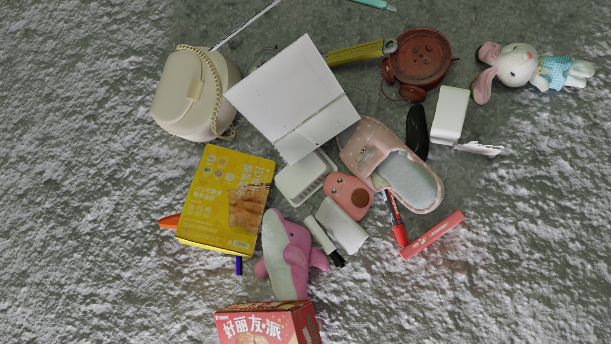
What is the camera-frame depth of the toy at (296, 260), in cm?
88.3
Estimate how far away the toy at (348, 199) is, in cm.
89.5
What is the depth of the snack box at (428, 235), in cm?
81.7
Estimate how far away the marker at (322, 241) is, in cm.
90.6
